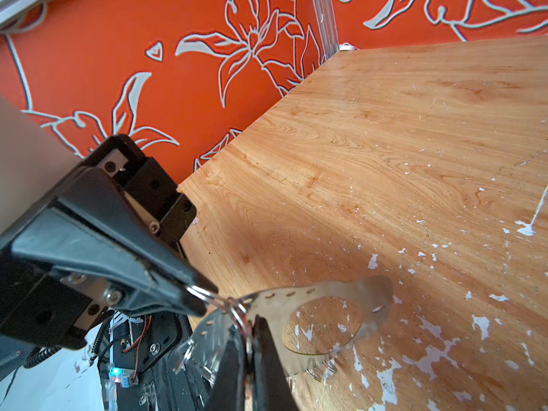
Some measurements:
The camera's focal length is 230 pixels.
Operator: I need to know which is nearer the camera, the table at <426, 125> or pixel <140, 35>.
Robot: The table at <426, 125>
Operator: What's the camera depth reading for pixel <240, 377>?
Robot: About 6.7 cm
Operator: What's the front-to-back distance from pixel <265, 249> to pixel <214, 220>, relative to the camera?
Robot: About 9.1 cm
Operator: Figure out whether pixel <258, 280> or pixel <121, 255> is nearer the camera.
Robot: Pixel <121, 255>
